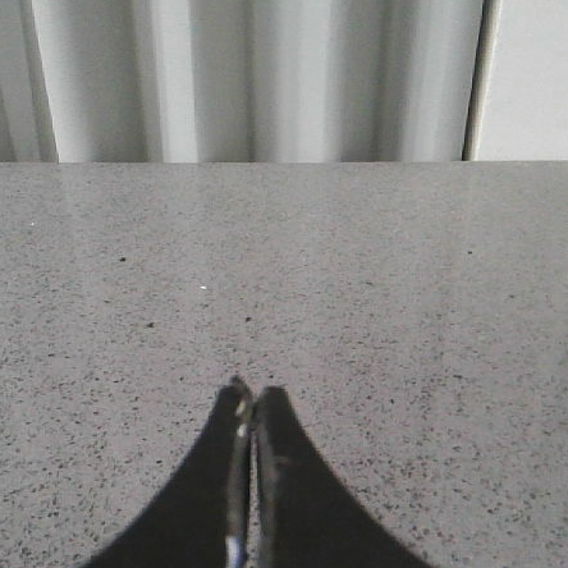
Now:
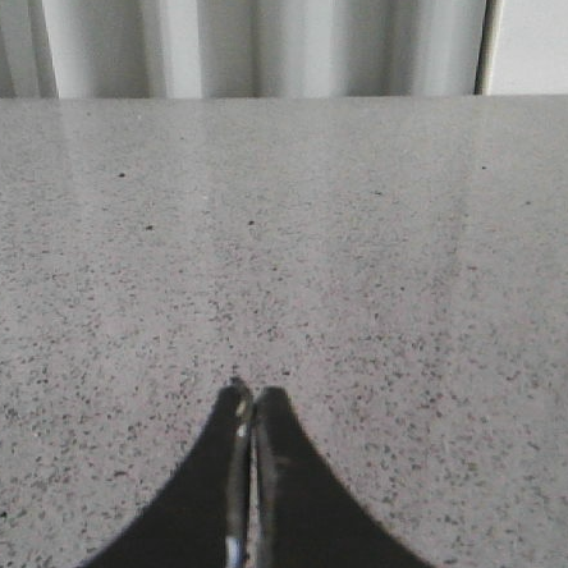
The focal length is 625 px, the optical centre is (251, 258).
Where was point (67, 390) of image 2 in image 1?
[80, 524]
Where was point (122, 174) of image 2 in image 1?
[124, 259]
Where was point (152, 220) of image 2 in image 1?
[155, 316]
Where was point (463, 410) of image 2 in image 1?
[454, 546]
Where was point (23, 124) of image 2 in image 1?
[26, 196]
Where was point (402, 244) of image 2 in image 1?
[394, 346]
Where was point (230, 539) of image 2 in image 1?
on the gripper
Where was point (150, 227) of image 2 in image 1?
[153, 324]
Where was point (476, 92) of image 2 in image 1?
[464, 158]
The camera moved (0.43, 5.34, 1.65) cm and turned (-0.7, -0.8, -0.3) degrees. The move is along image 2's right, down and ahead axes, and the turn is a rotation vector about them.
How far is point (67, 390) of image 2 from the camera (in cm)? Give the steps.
Match in image 1: (80, 524)
Lens distortion: small
Corrected for the turn = (80, 524) rotated by (0.7, 0.8, 0.3) degrees = (89, 513)
Disparity in y = 513 - 390 = 123 px
Pixels from centre = 513 - 258 = 255 px
Depth = (focal length * move down - pixels from centre * move ahead) / disparity = (625 * 5.34 - 255 * 1.65) / 123 = (3337.5 - 420.75) / 123 = 2916.75 / 123 = 23.7 cm
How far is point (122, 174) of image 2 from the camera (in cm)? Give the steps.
Match in image 1: (124, 259)
Lens distortion: small
Corrected for the turn = (124, 259) rotated by (0.7, 0.8, 0.3) degrees = (133, 251)
Disparity in y = 251 - 174 = 77 px
Pixels from centre = 251 - 258 = -7 px
Depth = (focal length * move down - pixels from centre * move ahead) / disparity = (625 * 5.34 - (-7) * 1.65) / 77 = (3337.5 - (-11.55)) / 77 = 3349.05 / 77 = 43.5 cm
